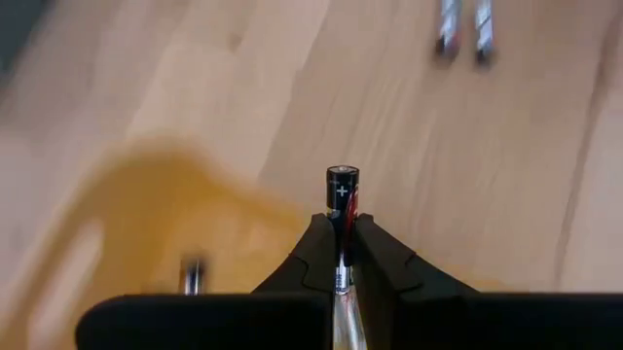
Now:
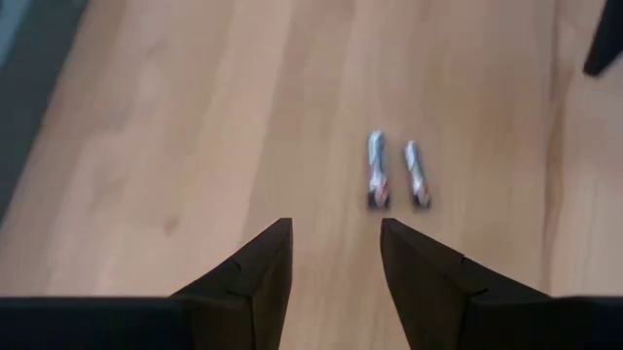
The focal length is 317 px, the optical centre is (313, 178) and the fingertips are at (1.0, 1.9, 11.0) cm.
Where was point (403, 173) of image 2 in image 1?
[470, 30]
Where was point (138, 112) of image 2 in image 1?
out of view
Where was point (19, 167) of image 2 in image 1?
out of view
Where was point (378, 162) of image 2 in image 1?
[454, 8]
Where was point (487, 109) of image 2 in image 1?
out of view
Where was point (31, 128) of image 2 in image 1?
out of view
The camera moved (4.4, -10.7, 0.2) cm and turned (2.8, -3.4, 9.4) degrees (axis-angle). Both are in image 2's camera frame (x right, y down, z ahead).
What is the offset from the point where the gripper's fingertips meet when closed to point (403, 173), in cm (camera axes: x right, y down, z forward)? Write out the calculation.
Same point in image 1: (470, 30)
Lens distortion: small
Corrected for the turn = (470, 30) rotated by (-2.8, 3.4, -9.4) degrees = (464, 19)
Parallax in y = 19 - 173 = -154 px
Pixels from centre = 19 - 178 = -159 px
Depth = (focal length * move down - pixels from centre * move ahead) / parallax = (317 * (-10.7) - (-159) * 0.2) / (-154) = (-3391.9 - (-31.8)) / (-154) = -3360.1 / (-154) = 21.8 cm
Right of the camera = (x - centre x) * depth / focal length = (403 - 313) * 21.8 / 317 = 6.2 cm
Down from the camera = (y - centre y) * depth / focal length = (173 - 178) * 21.8 / 317 = -0.3 cm
From the fingertips = (right, down, depth) - fingertips = (6.2, -0.3, 21.8) - (1.0, 1.9, 11.0) = (5.2, -2.2, 10.8) cm
Would the fingertips close on that exact spot? no
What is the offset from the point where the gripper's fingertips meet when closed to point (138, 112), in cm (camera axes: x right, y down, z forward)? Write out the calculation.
Same point in image 1: out of view, so can't triangulate
Depth: about 24.5 cm
Right of the camera: about -13.7 cm
Down from the camera: about -5.2 cm
From the fingertips = (right, down, depth) - fingertips = (-13.7, -5.2, 24.5) - (1.0, 1.9, 11.0) = (-14.7, -7.1, 13.5) cm
Would the fingertips close on that exact spot? no
